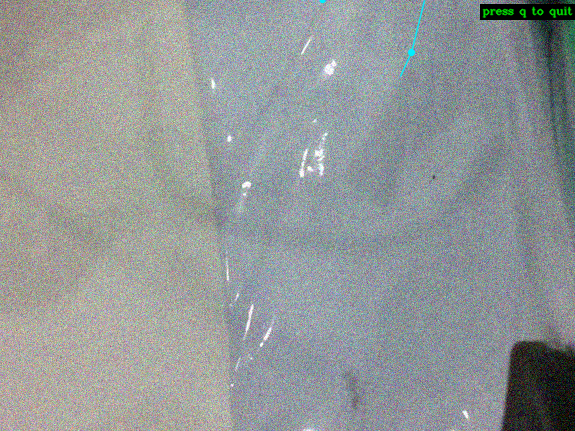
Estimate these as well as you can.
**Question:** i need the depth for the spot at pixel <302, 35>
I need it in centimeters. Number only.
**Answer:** 32.3

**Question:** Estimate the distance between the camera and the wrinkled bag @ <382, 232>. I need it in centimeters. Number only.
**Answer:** 28.6

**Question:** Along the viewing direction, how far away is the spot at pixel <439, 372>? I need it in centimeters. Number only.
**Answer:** 26.4

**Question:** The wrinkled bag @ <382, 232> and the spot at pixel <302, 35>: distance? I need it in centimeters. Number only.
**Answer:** 9.5

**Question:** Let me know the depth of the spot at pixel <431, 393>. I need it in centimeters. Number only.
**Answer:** 26.4

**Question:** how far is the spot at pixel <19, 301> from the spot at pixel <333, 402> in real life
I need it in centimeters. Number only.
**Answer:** 17.7

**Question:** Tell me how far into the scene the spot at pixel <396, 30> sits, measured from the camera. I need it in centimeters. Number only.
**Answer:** 30.2

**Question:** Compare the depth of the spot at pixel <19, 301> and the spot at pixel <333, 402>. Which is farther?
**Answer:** spot at pixel <19, 301>

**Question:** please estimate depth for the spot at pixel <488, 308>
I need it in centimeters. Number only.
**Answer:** 26.1

